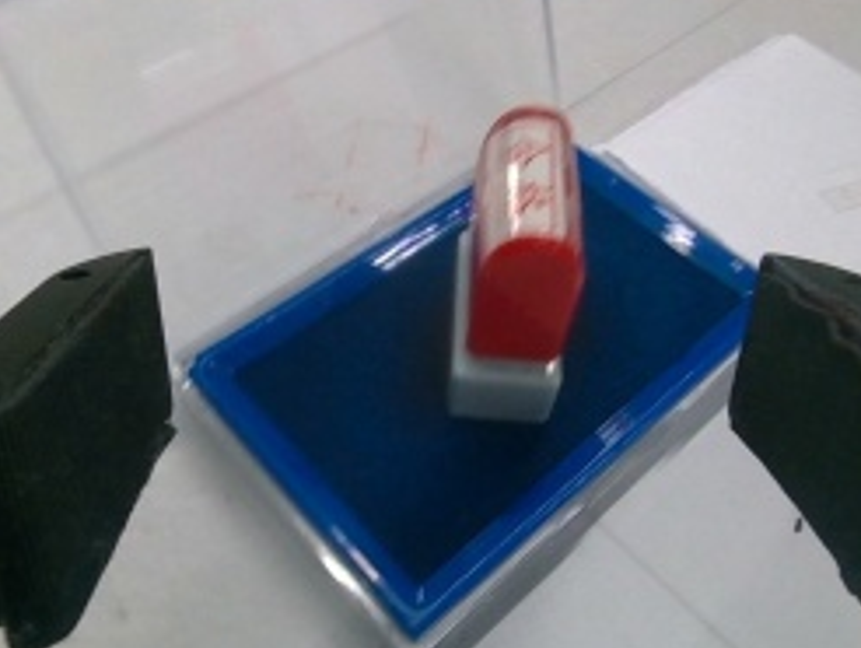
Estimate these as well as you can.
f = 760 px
Test: the red cylindrical stamp at <530, 208> width greater than 0.035 m?
(A) No
(B) Yes
A
How long is the red cylindrical stamp at <530, 208> please?
(A) 0.051 m
(B) 0.105 m
A
how far away is the red cylindrical stamp at <530, 208> from the camera in this shot
(A) 0.139 m
(B) 0.067 m
(C) 0.286 m
(D) 0.590 m
A
